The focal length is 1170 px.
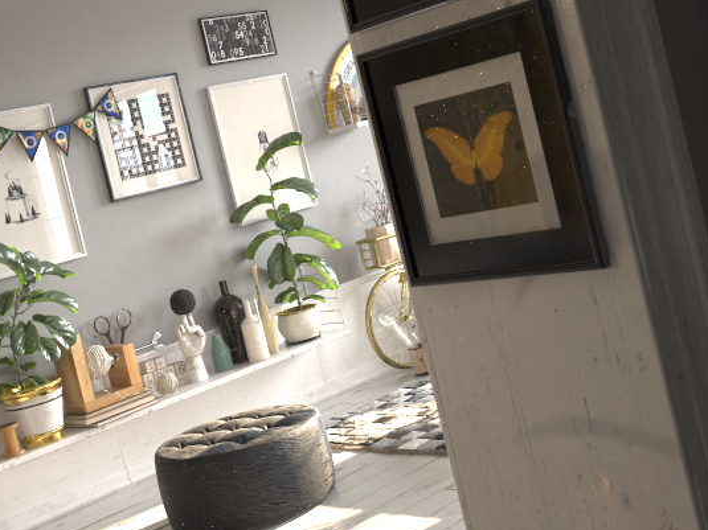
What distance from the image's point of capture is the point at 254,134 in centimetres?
666

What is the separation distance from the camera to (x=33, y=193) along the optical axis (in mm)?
5735

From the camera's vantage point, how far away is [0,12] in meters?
5.70

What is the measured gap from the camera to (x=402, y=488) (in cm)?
482

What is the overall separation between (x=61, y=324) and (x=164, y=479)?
1059 mm

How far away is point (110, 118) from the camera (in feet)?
19.8

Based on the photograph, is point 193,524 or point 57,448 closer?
point 193,524

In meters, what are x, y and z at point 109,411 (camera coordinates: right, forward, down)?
(-1.16, 5.61, 0.69)

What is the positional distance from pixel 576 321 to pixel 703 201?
0.29 meters

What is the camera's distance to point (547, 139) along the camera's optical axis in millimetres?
1533

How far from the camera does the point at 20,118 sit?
571cm

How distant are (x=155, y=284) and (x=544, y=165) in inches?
190

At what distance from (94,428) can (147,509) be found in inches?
18.0

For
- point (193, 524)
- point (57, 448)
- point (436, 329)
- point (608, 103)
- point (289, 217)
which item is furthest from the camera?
point (289, 217)

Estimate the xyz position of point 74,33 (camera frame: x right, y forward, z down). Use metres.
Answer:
(-1.44, 5.97, -1.19)

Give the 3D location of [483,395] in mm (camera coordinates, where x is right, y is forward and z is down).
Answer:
(191, 1750, 192)

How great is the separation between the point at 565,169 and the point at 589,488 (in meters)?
0.45

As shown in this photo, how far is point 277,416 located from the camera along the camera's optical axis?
506 centimetres

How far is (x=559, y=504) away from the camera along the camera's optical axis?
170cm

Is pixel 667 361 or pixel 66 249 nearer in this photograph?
pixel 667 361

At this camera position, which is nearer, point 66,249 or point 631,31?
point 631,31

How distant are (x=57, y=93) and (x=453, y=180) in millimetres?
4583

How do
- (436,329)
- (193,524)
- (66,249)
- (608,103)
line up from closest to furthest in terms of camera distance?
(608,103) < (436,329) < (193,524) < (66,249)
